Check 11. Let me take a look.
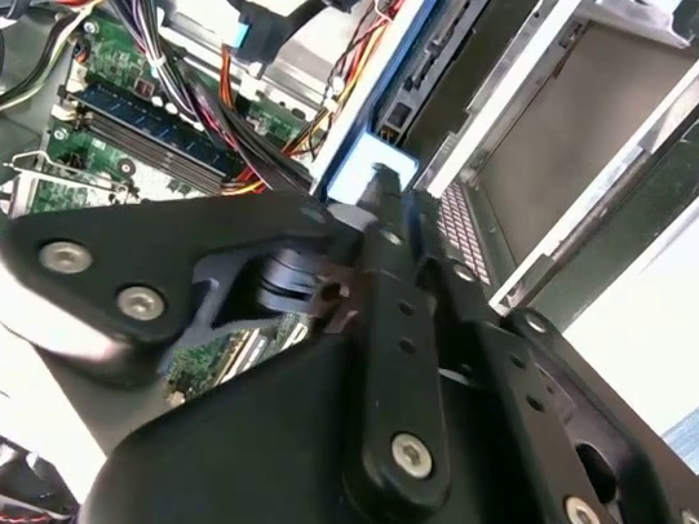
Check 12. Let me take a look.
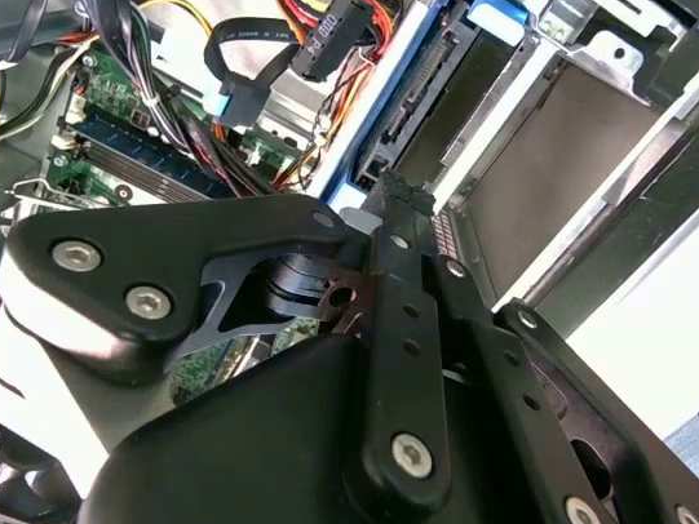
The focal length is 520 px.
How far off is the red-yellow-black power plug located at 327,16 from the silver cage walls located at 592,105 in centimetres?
approx 16cm
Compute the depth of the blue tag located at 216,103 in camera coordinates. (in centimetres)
The depth is 14cm.
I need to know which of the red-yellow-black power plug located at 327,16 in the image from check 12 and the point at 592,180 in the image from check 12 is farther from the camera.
The point at 592,180 in the image from check 12 lies farther out.
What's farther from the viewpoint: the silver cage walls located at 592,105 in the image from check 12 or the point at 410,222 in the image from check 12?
I think the silver cage walls located at 592,105 in the image from check 12.
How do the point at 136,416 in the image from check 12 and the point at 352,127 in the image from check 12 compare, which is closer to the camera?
It looks like the point at 136,416 in the image from check 12 is nearer.
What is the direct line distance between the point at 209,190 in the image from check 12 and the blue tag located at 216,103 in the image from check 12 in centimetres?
Approximately 19cm.
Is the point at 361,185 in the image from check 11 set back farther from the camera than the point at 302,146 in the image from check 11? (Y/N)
N
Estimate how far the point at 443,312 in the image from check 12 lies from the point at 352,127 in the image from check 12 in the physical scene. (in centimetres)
Around 9cm, point to point.
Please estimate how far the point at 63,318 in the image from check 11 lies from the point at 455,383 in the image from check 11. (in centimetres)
About 6cm apart.
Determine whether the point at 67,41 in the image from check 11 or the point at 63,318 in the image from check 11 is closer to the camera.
The point at 63,318 in the image from check 11 is closest.
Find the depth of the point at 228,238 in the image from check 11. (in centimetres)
I'd estimate 9cm.
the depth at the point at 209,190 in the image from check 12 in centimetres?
The point at 209,190 in the image from check 12 sits about 32cm away.
